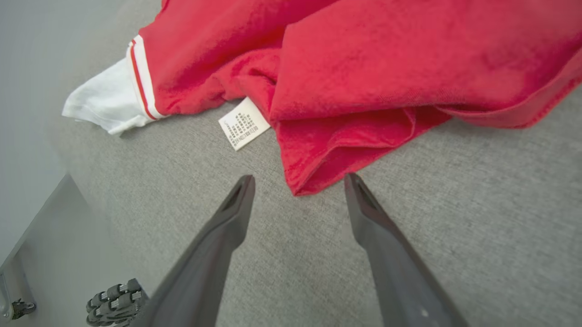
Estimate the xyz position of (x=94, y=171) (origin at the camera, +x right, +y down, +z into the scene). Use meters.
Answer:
(-0.218, 0.010, 0.242)

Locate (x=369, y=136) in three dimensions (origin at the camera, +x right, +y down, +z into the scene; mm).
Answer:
(41, -13, 116)

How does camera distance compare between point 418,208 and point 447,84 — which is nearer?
point 447,84

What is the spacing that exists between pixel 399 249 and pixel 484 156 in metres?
0.08

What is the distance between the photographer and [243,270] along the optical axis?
0.446 feet

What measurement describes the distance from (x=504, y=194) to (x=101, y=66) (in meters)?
0.45

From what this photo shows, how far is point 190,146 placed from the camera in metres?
0.18

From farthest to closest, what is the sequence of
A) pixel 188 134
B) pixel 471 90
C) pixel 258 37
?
pixel 188 134
pixel 258 37
pixel 471 90

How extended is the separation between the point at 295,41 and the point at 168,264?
174 mm

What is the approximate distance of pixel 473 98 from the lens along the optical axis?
87mm

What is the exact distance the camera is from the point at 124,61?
0.21 meters

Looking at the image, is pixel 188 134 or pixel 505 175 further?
pixel 188 134

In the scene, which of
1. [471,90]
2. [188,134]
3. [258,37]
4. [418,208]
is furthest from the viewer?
[188,134]

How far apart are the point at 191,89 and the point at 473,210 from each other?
0.20 m

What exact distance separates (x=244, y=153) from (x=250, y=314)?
99 mm

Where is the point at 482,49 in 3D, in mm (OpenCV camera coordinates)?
(75, -44, 84)

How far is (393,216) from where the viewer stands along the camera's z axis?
11.2cm

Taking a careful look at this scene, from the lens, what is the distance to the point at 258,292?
5.07 inches

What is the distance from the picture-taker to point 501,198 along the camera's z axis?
0.325ft

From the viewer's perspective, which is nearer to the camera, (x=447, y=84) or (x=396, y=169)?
(x=447, y=84)

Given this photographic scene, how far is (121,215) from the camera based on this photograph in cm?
20.2

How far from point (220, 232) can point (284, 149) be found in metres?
0.07

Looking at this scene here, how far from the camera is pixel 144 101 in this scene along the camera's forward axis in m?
0.20
